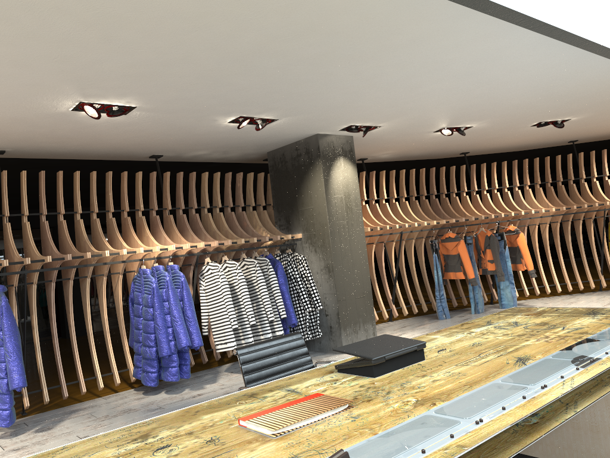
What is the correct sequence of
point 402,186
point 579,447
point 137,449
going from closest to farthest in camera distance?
point 137,449
point 579,447
point 402,186

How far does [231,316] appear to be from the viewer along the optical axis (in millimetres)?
5817

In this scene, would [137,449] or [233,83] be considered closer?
[137,449]

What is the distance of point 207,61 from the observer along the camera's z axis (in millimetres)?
3853

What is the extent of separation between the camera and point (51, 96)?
4218mm

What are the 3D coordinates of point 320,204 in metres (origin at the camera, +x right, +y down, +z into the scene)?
(0.20, -0.20, 6.72)

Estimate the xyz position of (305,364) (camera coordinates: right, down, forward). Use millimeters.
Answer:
(2, 820, 2997)

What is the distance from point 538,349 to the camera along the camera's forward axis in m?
2.44

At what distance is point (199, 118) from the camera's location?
5360 mm

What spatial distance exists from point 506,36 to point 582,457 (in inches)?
116

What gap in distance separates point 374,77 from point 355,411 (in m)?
3.46

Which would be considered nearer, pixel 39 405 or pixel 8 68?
pixel 8 68

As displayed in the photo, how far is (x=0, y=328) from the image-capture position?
15.1 ft

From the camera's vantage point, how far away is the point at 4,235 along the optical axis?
561 cm

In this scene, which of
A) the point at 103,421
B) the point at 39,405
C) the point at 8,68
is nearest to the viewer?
the point at 8,68

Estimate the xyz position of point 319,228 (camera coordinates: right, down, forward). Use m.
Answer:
(0.19, 0.10, 6.76)

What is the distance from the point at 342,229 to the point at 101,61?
385 cm

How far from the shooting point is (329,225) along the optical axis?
261 inches

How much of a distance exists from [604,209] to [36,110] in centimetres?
859

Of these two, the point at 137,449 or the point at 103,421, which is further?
the point at 103,421

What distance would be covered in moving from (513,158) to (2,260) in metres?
10.9

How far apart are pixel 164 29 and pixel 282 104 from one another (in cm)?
205

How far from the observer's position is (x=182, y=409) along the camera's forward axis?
2118 millimetres
